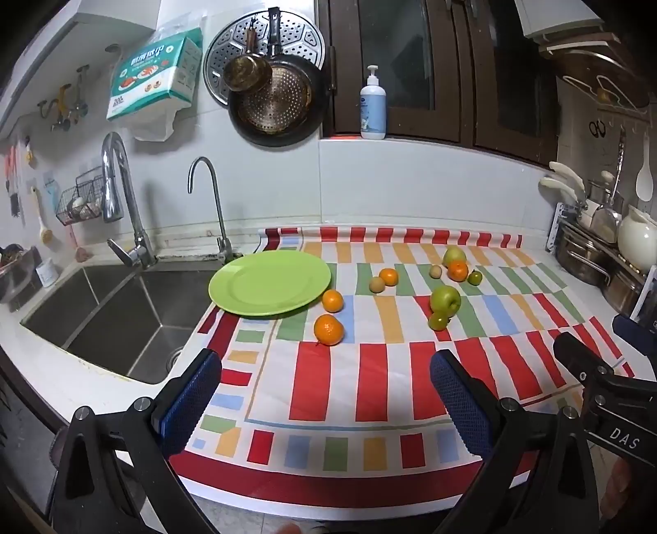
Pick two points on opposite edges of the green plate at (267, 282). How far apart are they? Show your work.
Physical size: about 21.6 cm
Edges: (210, 296), (329, 269)
Size in pixels = sqrt((329 - 210)^2 + (296 - 269)^2) = 122 px
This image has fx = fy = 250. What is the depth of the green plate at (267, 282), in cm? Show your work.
Distance = focal length * physical size / size in pixels = 250 * 21.6 / 122 = 44.3 cm
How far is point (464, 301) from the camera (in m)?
0.392
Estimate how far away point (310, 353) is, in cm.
31.3
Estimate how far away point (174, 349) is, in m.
0.588
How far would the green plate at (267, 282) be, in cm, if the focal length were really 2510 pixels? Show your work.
Distance = focal length * physical size / size in pixels = 2510 * 21.6 / 122 = 444.4 cm
